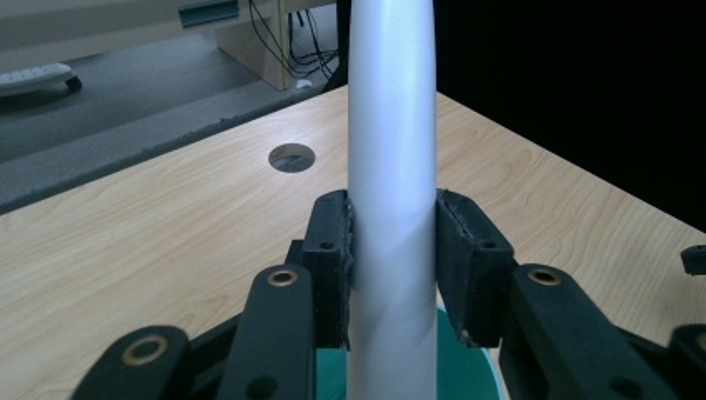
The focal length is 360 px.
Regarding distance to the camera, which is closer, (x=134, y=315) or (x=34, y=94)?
(x=134, y=315)

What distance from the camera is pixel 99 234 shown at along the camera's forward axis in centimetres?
29.8

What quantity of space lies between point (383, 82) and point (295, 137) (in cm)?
33.0

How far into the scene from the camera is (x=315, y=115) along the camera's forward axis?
0.446 m

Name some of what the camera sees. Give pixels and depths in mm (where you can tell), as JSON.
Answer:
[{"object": "white handle", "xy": [392, 167], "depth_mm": 91}, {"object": "teal mug", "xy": [462, 375]}]

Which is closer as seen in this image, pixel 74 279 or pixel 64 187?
pixel 74 279

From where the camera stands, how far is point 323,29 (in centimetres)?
189.1

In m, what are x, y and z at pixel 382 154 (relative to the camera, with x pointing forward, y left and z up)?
(0.092, -0.008, 0.011)

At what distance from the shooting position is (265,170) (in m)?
0.369

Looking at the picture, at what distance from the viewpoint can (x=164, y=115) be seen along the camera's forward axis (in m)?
1.386

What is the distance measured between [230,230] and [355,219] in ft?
0.796

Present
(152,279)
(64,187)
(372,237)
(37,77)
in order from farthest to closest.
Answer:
(37,77), (64,187), (152,279), (372,237)

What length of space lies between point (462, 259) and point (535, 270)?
0.047 feet

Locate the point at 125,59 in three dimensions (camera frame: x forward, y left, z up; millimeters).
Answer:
(1686, 1064, 661)

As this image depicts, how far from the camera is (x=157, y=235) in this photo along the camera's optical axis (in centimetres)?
30.2

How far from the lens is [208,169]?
363mm

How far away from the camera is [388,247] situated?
0.090 meters

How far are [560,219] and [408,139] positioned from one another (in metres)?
0.324
